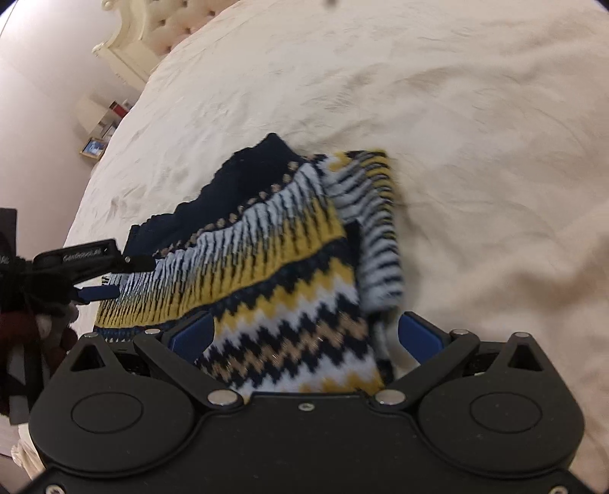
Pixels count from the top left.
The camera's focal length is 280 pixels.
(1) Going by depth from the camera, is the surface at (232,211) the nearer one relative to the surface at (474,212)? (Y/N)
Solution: N
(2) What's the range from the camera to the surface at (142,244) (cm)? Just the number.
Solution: 35.4
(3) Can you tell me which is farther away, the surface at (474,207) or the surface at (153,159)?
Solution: surface at (153,159)
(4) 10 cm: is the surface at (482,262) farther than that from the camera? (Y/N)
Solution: Y
